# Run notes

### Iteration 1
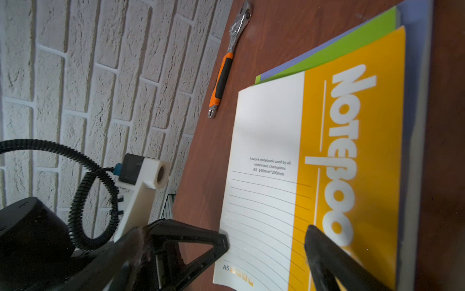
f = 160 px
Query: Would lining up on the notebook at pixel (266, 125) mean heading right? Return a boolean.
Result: true

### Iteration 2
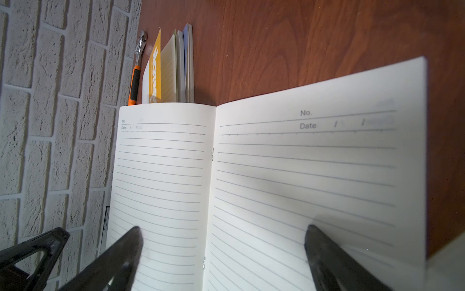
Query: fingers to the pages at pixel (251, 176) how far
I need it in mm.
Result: 47 millimeters
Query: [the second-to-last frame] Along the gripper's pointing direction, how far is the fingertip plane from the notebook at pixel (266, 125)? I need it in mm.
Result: 108 millimeters
